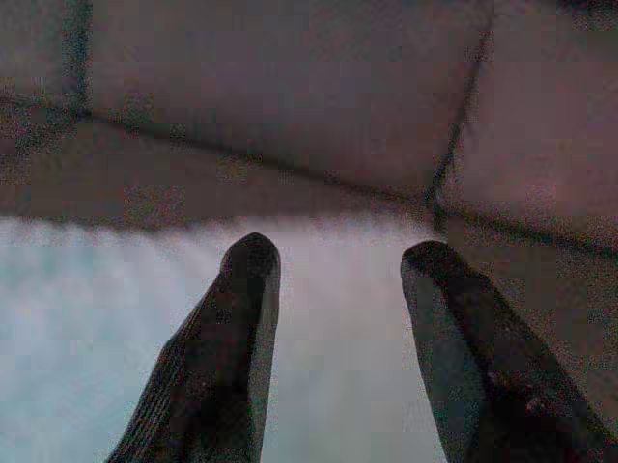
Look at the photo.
Distance from camera: which is greater, the surface at <250, 197> or the surface at <144, 87>? Reply in plain English.
The more distant is the surface at <144, 87>.
What is the distance between the camera and the surface at <500, 218>? Reply in plain English.
The depth is 45.1 centimetres.
How much distance lies between the surface at <145, 177> and the surface at <494, 238>, point to point? Reply in plain English.
approx 38.0 centimetres
distance camera the surface at <357, 33>
Reply in plain English.
The camera is 41.2 centimetres from the surface at <357, 33>.
Estimate the camera's range to the surface at <494, 238>. Reply in plain English.
The surface at <494, 238> sits about 42.6 centimetres away.
